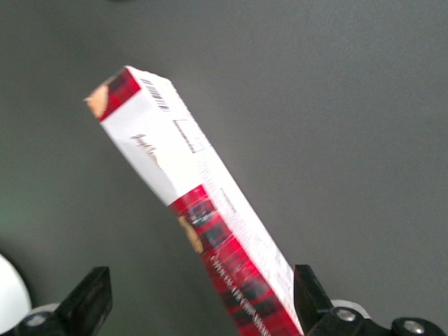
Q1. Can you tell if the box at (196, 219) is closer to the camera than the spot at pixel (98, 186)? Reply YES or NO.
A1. YES

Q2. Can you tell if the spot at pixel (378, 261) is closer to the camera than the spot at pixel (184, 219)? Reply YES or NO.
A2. NO

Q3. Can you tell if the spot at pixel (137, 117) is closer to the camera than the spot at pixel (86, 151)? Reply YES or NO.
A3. YES

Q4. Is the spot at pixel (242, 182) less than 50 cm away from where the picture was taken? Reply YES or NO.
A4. YES

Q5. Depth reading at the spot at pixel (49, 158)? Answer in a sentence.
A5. The distance between the camera and the spot at pixel (49, 158) comes out to 33.2 cm.

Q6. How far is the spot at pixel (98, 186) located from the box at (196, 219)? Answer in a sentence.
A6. The direct distance between the spot at pixel (98, 186) and the box at (196, 219) works out to 17.0 cm.

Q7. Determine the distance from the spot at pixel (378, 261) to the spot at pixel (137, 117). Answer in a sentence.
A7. Between the spot at pixel (378, 261) and the spot at pixel (137, 117), the distance is 24.5 cm.

